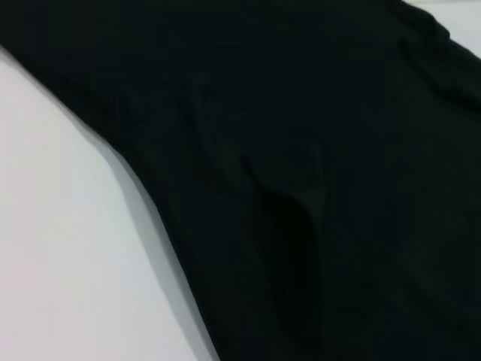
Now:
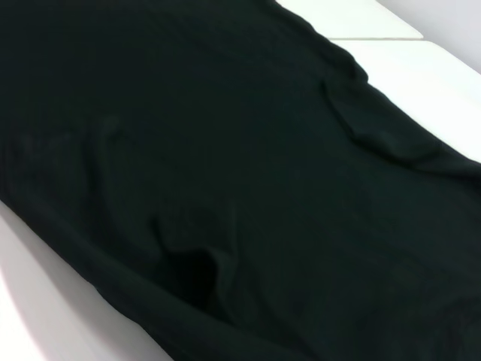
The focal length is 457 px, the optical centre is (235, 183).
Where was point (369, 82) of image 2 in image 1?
[451, 38]
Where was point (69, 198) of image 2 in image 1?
[172, 141]
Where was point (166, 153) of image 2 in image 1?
[252, 105]
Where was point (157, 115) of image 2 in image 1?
[241, 74]
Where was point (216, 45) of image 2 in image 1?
[291, 12]
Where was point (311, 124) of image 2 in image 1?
[392, 79]
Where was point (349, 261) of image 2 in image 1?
[439, 201]
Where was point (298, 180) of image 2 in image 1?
[382, 129]
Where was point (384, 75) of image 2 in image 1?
[466, 34]
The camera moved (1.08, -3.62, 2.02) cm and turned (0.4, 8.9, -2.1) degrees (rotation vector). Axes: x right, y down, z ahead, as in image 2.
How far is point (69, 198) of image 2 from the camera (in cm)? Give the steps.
Match in image 1: (172, 141)
Lens distortion: small
Without the rotation = (172, 141) rotated by (-0.4, -8.9, 2.1) degrees = (99, 139)
Shift in y = 139 − 198 = -59 px
Pixels from centre = 139 − 183 = -44 px
Depth = (focal length × move down − pixels from centre × move ahead) / shift = (457 × (-3.62) − (-44) × 2.02) / (-59) = (-1654.34 − (-88.88)) / (-59) = -1565.46 / (-59) = 26.5 cm
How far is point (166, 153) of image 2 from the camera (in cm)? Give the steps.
Match in image 1: (252, 105)
Lens distortion: small
Without the rotation = (252, 105) rotated by (-0.4, -8.9, 2.1) degrees = (184, 107)
Shift in y = 107 − 153 = -46 px
Pixels from centre = 107 − 183 = -76 px
Depth = (focal length × move down − pixels from centre × move ahead) / shift = (457 × (-3.62) − (-76) × 2.02) / (-46) = (-1654.34 − (-153.52)) / (-46) = -1500.82 / (-46) = 32.6 cm
